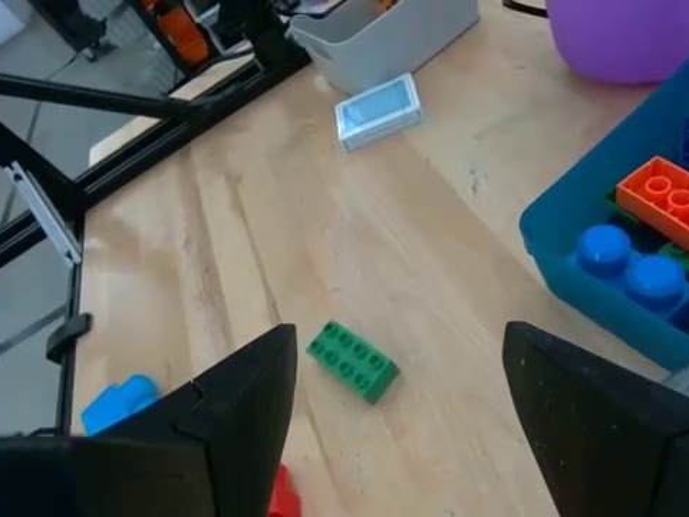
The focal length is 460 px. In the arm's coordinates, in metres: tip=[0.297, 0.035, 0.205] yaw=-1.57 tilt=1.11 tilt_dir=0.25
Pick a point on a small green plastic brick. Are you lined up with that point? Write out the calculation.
Small green plastic brick: at (343, 352)
Where the gripper would land if it went straight down: (541, 507)
Gap right in the image ~ -0.108 m
Gap up in the image ~ 0.107 m
Image right, in the arm's axes = (cos(yaw), sin(yaw)) = (cos(-1.57), sin(-1.57)) = (0.001, -1.000)
Image up, in the arm's axes = (-sin(yaw), cos(yaw)) = (1.000, 0.001)
Move = gap right * image right + gap up * image up = -0.108 * (0.001, -1.000) + 0.107 * (1.000, 0.001) = (0.107, 0.108) m
Goal = tip + move = (0.297, 0.035) + (0.107, 0.108) = (0.404, 0.143) m
Distance to move = sqrt(0.107**2 + 0.108**2) = 0.152 m
Lined up (within 0.02 m)? 0.152 >= 0.02, so no
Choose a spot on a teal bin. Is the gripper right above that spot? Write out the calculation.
Teal bin: at (570, 207)
Where the gripper would land if it went straight down: (541, 507)
Gap right in the image ~ 0.065 m
Gap up in the image ~ 0.162 m
Image right, in the arm's axes = (cos(yaw), sin(yaw)) = (cos(-1.57), sin(-1.57)) = (0.001, -1.000)
Image up, in the arm's axes = (-sin(yaw), cos(yaw)) = (1.000, 0.001)
Move = gap right * image right + gap up * image up = 0.065 * (0.001, -1.000) + 0.162 * (1.000, 0.001) = (0.162, -0.065) m
Goal = tip + move = (0.297, 0.035) + (0.162, -0.065) = (0.459, -0.030) m
Distance to move = sqrt(0.162**2 + (-0.065)**2) = 0.175 m
Lined up (within 0.02 m)? 0.175 >= 0.02, so no
